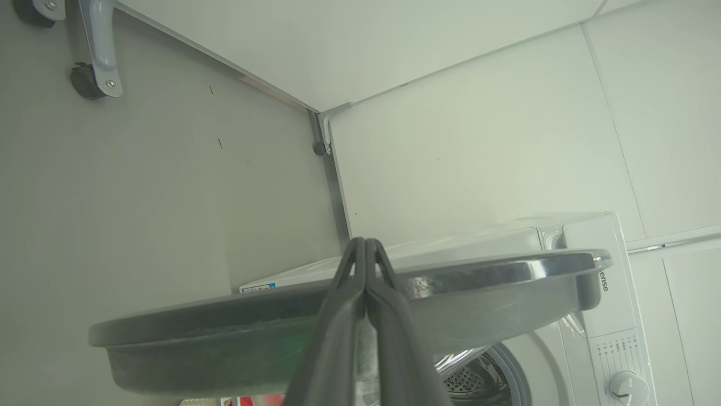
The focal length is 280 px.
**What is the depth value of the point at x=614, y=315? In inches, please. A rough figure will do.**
16

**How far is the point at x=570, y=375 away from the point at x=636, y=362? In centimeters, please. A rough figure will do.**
10

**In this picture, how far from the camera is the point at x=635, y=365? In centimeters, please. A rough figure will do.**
38

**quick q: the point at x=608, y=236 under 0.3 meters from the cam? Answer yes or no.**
No

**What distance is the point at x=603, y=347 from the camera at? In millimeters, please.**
399

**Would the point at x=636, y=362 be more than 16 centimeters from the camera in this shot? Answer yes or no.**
Yes

